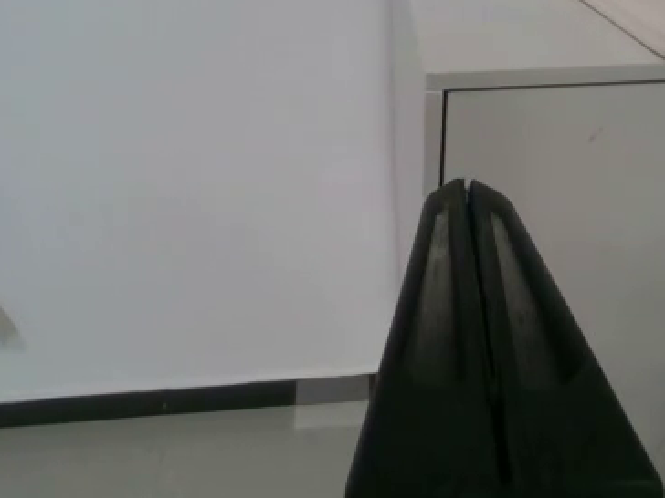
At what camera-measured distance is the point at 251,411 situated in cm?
106.7

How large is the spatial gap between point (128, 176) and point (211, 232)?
12.0cm

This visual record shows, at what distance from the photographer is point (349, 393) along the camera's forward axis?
1.051m

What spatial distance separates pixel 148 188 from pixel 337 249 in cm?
24.3

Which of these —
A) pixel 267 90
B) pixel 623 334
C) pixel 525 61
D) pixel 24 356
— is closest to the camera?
pixel 525 61

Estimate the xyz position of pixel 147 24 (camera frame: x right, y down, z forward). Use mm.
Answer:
(-181, -221, 607)

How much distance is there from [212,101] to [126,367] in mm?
515

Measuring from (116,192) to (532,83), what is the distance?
57.2 centimetres

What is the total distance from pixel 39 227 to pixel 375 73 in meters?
0.458

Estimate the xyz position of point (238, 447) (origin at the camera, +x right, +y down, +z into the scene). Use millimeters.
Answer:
(-153, 327, 1031)

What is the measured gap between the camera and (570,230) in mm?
382

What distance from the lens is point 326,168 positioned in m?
0.719

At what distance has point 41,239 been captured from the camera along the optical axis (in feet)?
2.634

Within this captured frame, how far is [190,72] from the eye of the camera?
2.099 ft

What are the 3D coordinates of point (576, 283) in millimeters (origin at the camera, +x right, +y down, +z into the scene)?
(177, 25, 420)

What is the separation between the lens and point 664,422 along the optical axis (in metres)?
0.586

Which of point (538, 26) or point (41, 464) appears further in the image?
point (41, 464)

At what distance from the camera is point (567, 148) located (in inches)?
13.18

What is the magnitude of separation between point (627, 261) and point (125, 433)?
0.911m

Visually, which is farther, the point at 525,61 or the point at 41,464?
the point at 41,464

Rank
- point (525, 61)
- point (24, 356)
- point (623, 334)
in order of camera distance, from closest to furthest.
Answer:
point (525, 61) < point (623, 334) < point (24, 356)

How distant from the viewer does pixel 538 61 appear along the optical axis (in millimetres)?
303

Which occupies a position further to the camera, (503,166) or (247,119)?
(247,119)
